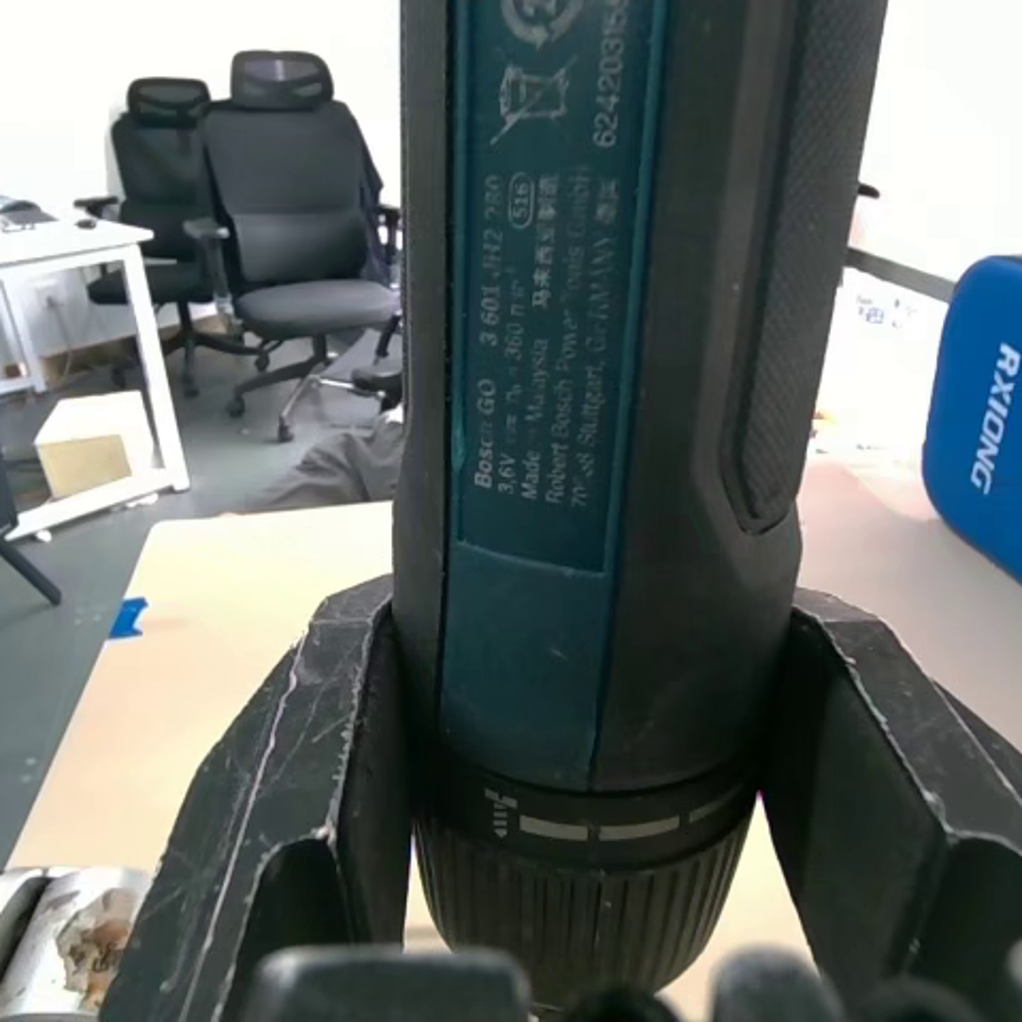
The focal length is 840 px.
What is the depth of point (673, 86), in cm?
5.4
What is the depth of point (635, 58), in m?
0.054
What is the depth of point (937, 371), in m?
0.588
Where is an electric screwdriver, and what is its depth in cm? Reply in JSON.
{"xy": [633, 182], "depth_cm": 5.5}
